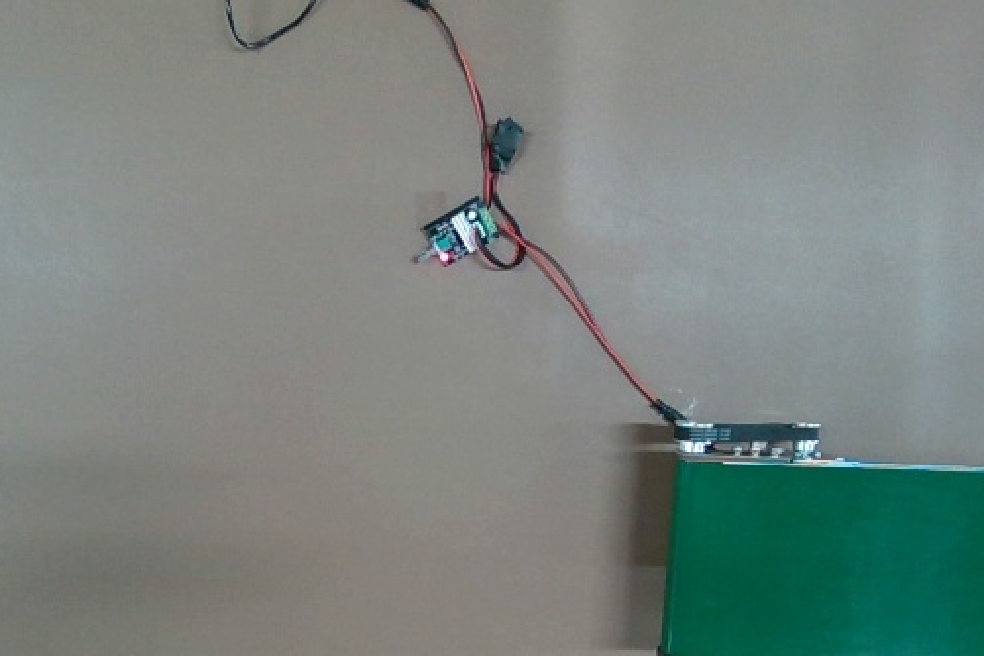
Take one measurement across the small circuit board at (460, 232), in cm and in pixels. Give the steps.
Real span ≈ 6.3 cm
Opposite edges: (417, 257), (489, 216)
Span in the image = √((489 - 417)² + (257 - 216)²) = 83 px
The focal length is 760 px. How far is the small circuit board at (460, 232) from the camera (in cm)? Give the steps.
Depth = focal length · real span / span in the image = 760 · 6.3 / 83 = 57.7 cm
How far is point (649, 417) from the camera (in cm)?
61.3
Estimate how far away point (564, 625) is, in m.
0.630
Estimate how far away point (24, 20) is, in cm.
56.0
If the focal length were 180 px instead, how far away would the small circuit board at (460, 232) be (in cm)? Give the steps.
Depth = focal length · real span / span in the image = 180 · 6.3 / 83 = 13.7 cm
